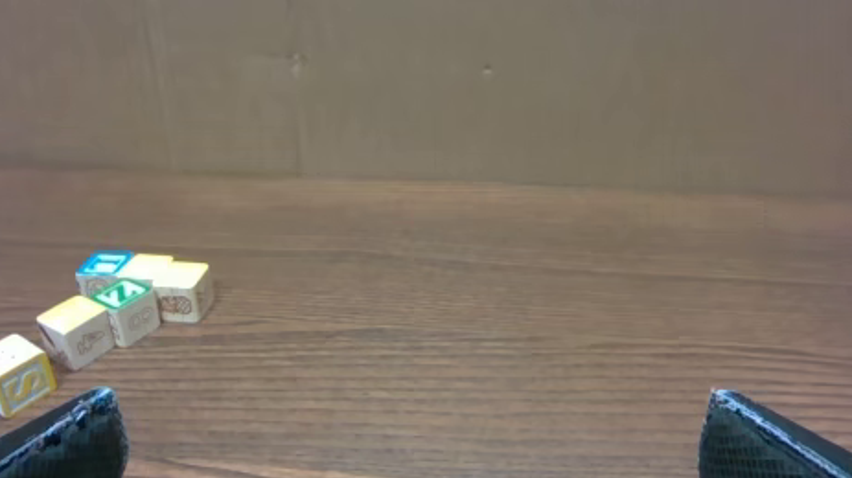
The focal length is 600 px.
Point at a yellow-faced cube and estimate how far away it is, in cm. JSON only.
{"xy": [11, 372], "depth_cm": 32.9}
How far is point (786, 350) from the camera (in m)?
0.387
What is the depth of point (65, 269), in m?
0.477
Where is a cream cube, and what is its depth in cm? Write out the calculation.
Location: (72, 324)
Opposite edges: (63, 302), (93, 358)
Size in pixels = √((93 − 63)² + (358 − 302)²) = 64 px
True size ≈ 4.1 cm
Depth = focal length × true size / size in pixels = 600 × 4.1 / 64 = 38.4 cm
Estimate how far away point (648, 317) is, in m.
0.420
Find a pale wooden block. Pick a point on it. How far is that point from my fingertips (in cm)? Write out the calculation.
Where the fingertips would meet: at (407, 422), depth ≈ 9.5 cm
Pale wooden block: at (126, 298), depth ≈ 39.0 cm
Forward = object depth − fingertip depth = 39.0 − 9.5 = 29.5 cm
Right of the fingertips ≈ -18.5 cm
Down from the fingertips ≈ 2.8 cm
Total distance = √(forward² + right² + down²) = √(29.5² + (-18.5)² + 2.8²) = 34.9 cm
